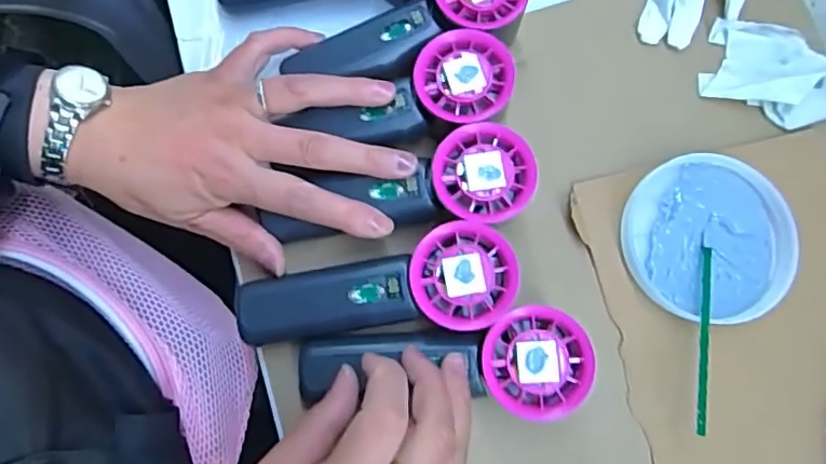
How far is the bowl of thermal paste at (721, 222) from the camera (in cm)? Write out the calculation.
Edges: (620, 239), (798, 239)
True size ≈ 10.9 cm
Size in the image = 798 - 620 = 178 px
Focal length ≈ 610 px
Depth = focal length * true size / size in the image = 610 * 10.9 / 178 = 37.4 cm
